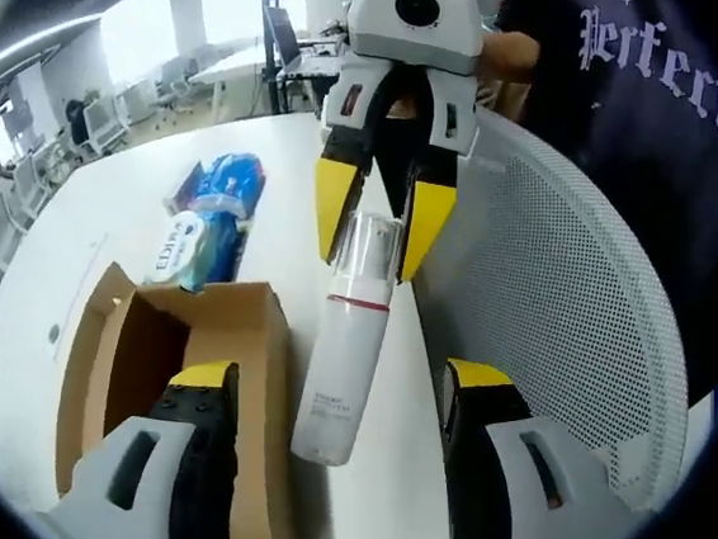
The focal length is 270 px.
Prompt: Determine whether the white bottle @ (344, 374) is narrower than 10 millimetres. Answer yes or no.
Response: No.

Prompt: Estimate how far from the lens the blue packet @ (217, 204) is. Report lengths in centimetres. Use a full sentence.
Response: In camera coordinates, the blue packet @ (217, 204) has a depth of 35.4 centimetres.

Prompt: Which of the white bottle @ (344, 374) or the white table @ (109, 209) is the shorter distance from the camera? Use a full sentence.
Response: The white bottle @ (344, 374) and the white table @ (109, 209) differ in depth, and the closer of them is the white bottle.

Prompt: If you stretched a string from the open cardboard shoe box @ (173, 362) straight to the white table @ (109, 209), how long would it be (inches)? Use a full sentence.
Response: A string stretched from the open cardboard shoe box @ (173, 362) to the white table @ (109, 209) would measure 18.3 inches.

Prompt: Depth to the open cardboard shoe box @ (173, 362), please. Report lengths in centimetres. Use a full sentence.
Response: Measured from the camera, the open cardboard shoe box @ (173, 362) is 24.6 centimetres away.

